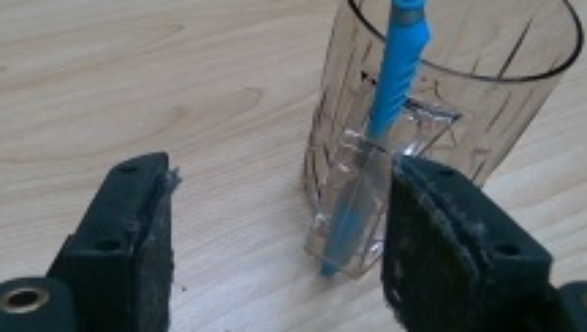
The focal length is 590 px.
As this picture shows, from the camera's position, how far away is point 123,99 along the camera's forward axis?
28.4 centimetres

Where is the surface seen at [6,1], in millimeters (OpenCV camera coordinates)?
(-162, -93, 317)

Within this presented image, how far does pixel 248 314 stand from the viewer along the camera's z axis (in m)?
0.225

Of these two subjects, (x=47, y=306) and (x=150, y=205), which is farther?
(x=150, y=205)

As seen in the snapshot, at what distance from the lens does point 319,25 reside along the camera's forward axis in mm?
350

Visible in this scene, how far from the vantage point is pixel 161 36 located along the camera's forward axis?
0.321m

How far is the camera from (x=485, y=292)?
7.5 centimetres

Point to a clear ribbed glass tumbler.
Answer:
(466, 72)

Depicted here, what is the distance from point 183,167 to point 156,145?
18 mm

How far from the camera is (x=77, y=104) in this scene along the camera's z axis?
277mm

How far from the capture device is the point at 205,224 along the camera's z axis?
247 millimetres

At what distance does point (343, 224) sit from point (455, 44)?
0.100 metres

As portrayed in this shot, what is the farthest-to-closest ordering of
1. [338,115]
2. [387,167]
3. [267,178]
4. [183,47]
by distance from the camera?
[183,47] > [267,178] > [338,115] > [387,167]

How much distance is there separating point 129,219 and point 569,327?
55 mm

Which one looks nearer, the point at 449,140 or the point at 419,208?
the point at 419,208

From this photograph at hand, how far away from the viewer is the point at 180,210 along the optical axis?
24.9 cm

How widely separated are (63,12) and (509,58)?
0.231 metres

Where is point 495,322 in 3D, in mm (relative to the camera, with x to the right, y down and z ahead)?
(25, 19, 76)
